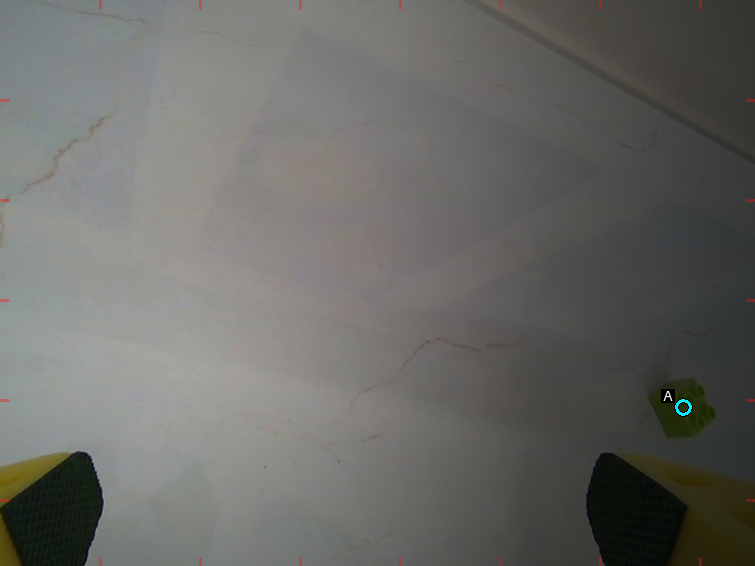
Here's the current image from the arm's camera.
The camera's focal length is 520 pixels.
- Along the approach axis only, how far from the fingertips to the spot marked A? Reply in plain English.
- The spot marked A: 8.6 inches.
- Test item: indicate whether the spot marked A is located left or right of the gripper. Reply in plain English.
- Looks like right.
